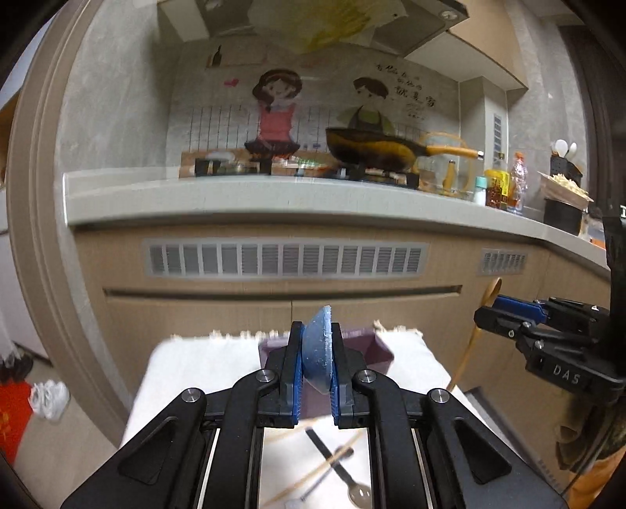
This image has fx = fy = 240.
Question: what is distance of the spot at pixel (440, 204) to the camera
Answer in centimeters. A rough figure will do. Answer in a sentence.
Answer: The spot at pixel (440, 204) has a depth from the camera of 42 cm.

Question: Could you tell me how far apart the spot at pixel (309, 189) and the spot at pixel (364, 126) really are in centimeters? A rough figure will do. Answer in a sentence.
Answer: The distance separating the spot at pixel (309, 189) and the spot at pixel (364, 126) is roughly 70 cm.

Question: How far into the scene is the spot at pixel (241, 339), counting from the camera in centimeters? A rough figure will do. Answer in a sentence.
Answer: Relative to the camera, the spot at pixel (241, 339) sits at a depth of 47 cm.

